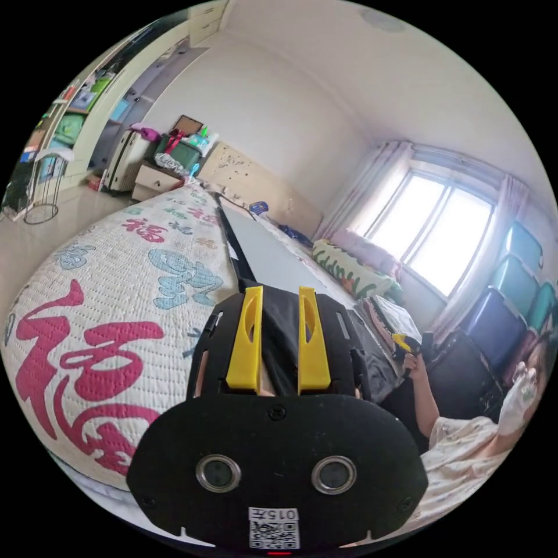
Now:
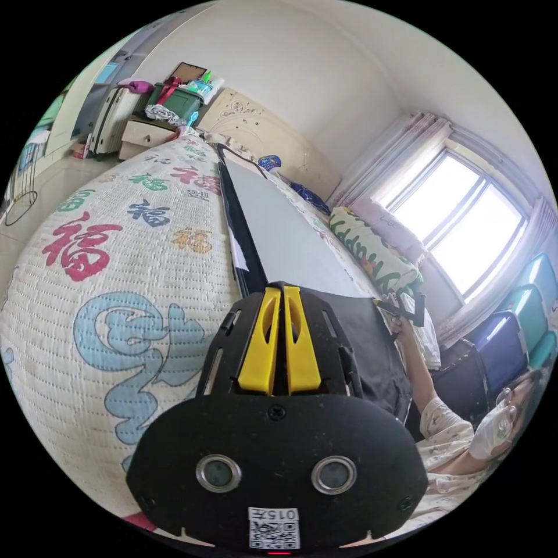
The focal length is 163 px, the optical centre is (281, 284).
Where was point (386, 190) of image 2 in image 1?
[361, 219]
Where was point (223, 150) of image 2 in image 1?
[220, 198]
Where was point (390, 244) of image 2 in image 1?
[365, 262]
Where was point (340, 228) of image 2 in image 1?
[321, 256]
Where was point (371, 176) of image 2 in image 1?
[347, 210]
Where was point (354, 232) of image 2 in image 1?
[333, 258]
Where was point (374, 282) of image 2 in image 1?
[355, 297]
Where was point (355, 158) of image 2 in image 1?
[333, 197]
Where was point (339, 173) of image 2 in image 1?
[320, 212]
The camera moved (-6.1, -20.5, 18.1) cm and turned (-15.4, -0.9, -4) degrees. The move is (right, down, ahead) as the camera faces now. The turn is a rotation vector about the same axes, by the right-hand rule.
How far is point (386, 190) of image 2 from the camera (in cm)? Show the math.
Match in image 1: (361, 219)
Lens distortion: too large to triangulate
Depth by eye ~ 181.1 cm
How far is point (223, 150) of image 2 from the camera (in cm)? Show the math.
Match in image 1: (220, 198)
Lens distortion: too large to triangulate
Depth by eye ~ 116.3 cm
